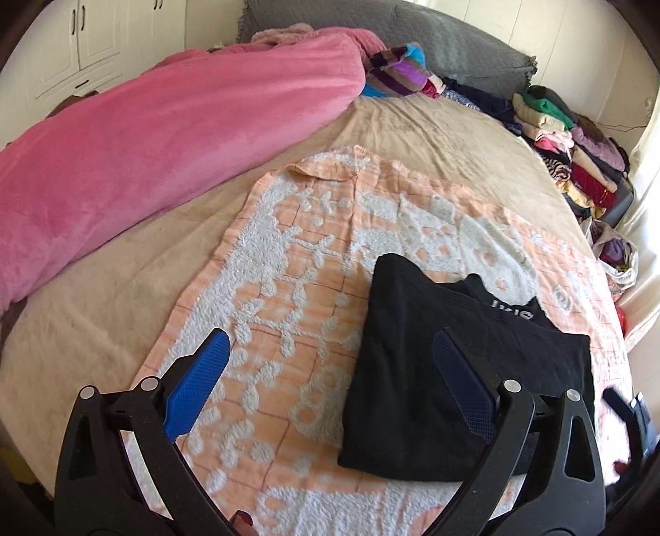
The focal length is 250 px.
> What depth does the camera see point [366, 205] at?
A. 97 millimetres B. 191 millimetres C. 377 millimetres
C
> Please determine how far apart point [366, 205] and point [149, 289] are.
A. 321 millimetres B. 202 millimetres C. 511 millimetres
A
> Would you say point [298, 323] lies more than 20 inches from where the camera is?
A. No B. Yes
A
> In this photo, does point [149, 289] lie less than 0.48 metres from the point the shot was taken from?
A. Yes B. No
A
